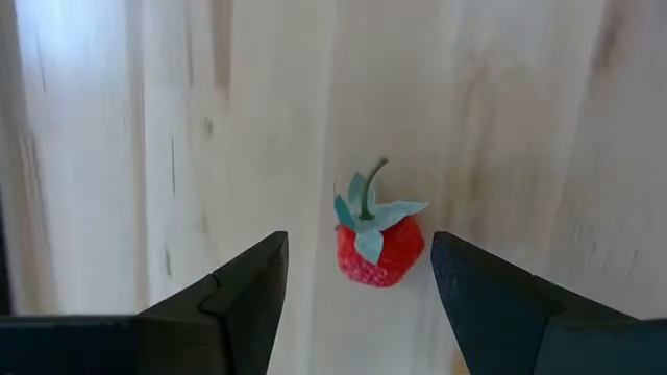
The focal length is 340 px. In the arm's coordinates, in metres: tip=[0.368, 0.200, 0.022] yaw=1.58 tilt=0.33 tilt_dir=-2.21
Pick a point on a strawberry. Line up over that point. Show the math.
Strawberry: pixel (380, 240)
Going straight down, the gripper lands at: (374, 235)
Offset right in the picture ≈ 0.002 m
Offset up in the picture ≈ -0.002 m
Picture right, in the arm's axes = (cos(yaw), sin(yaw)) = (cos(1.58), sin(1.58)) = (-0.009, 1.000)
Picture up, in the arm's axes = (-sin(yaw), cos(yaw)) = (-1.000, -0.009)
Move = offset right × picture right + offset up × picture up = 0.002 × (-0.009, 1.000) + (-0.002) × (-1.000, -0.009) = (0.002, 0.002) m
New position = tip + move = (0.368, 0.200) + (0.002, 0.002) = (0.370, 0.202) m
Distance to move = √(0.002² + 0.002²) = 0.003 m
Lined up before the move (within 0.02 m)? 0.003 < 0.02, so yes
